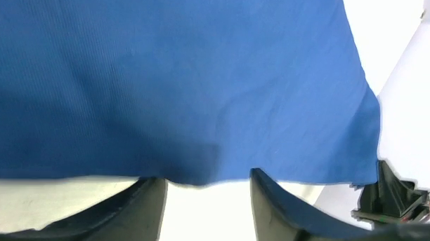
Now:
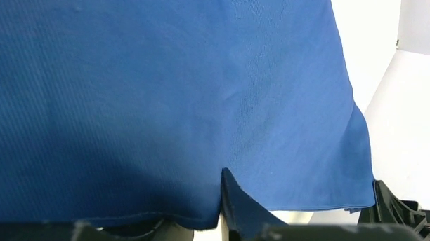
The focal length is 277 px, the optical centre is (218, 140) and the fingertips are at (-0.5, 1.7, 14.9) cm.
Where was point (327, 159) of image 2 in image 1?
[333, 139]
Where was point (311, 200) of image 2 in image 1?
[314, 174]
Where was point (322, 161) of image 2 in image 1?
[329, 141]
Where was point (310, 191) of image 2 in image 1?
[314, 167]
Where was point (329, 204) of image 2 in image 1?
[332, 179]
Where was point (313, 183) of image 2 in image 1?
[317, 160]
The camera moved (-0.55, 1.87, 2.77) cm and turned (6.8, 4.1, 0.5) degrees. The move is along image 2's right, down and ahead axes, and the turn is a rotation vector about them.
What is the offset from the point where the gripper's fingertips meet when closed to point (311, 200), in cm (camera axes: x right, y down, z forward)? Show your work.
Match in image 1: (314, 174)
Lens distortion: too large to triangulate
Depth by eye ≈ 33.9 cm
Right of the camera = (x - centre x) * depth / focal length = (311 - 218) * 33.9 / 277 = 11.4 cm
Down from the camera = (y - centre y) * depth / focal length = (200 - 140) * 33.9 / 277 = 7.3 cm
From the fingertips = (right, down, depth) - fingertips = (11.4, 7.3, 33.9) - (-0.5, 1.7, 14.9) = (11.9, 5.6, 19.0) cm
Between the fingers? no
